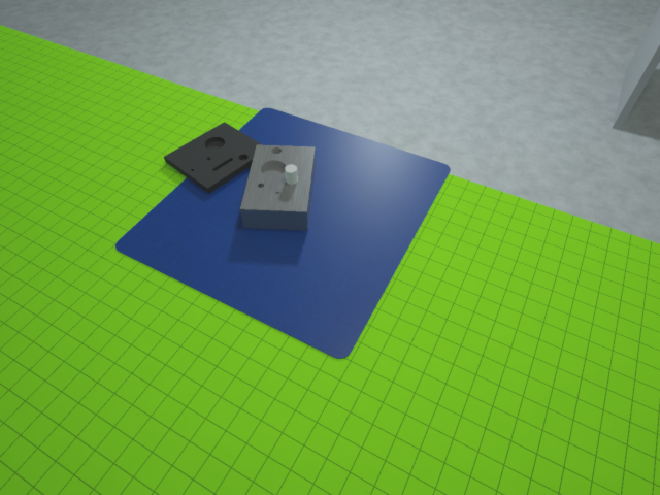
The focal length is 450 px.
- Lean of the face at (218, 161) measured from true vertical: 86°
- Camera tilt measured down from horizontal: 50°
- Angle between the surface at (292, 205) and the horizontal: 1°
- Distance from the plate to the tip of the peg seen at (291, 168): 1 inch
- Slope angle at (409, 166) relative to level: 0°
